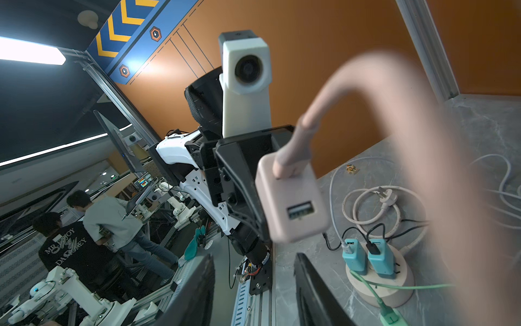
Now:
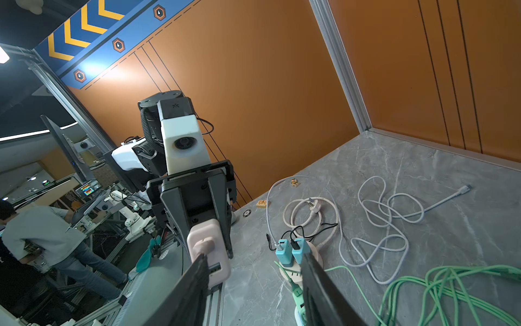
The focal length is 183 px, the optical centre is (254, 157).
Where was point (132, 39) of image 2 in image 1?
[167, 25]
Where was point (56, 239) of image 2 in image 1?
[121, 225]
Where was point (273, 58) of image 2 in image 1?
[320, 21]
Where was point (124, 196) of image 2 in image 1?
[170, 186]
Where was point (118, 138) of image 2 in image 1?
[162, 131]
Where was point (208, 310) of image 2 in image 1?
[257, 312]
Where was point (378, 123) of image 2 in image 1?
[470, 87]
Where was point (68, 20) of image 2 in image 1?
[111, 16]
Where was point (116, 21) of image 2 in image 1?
[152, 8]
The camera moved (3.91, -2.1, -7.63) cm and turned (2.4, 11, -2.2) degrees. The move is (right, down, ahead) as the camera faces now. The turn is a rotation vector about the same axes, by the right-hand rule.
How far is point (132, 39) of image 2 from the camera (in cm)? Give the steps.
Same point in image 1: (167, 25)
Lens distortion: small, but non-square pixels can throw off triangulation
Depth: about 69.6 cm
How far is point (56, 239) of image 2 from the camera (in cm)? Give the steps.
Same point in image 1: (121, 225)
Lens distortion: small
With the camera's turn undone = (121, 225) rotated by (-2.4, -11, 2.2) degrees = (51, 241)
Parallax in x = 51 - 56 = -5 px, too small to triangulate
Depth: about 190.9 cm
